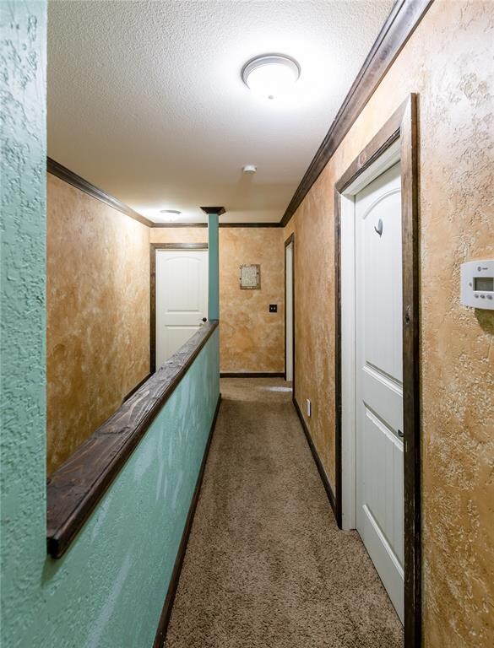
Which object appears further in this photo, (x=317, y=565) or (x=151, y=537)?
(x=317, y=565)

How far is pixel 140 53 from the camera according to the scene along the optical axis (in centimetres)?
147

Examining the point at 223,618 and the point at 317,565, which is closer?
the point at 223,618

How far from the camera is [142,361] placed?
510 cm

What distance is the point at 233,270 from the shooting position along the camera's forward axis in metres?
5.31

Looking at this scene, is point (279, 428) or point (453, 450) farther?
point (279, 428)

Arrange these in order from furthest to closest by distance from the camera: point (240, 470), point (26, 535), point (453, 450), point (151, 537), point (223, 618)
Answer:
point (240, 470) → point (223, 618) → point (151, 537) → point (453, 450) → point (26, 535)

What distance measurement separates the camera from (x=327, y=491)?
2344 millimetres

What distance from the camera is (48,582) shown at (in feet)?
1.87

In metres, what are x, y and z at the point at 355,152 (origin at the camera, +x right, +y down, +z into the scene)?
(0.53, -0.85, 1.79)

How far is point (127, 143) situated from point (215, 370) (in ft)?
7.75

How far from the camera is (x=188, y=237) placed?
17.5 ft

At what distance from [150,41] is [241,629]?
91.4 inches

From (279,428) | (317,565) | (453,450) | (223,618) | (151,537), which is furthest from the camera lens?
(279,428)

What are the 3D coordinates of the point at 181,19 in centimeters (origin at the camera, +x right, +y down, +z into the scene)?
(-23, -107, 127)

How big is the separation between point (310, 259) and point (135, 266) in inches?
104

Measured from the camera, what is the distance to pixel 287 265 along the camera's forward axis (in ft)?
16.1

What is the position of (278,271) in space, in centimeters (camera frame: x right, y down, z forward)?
(46, -77, 530)

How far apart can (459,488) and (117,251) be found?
156 inches

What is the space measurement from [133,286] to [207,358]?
82.1 inches

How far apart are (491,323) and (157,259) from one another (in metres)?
5.01

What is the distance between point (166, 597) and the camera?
1.45 metres

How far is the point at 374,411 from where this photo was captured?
1.77 metres
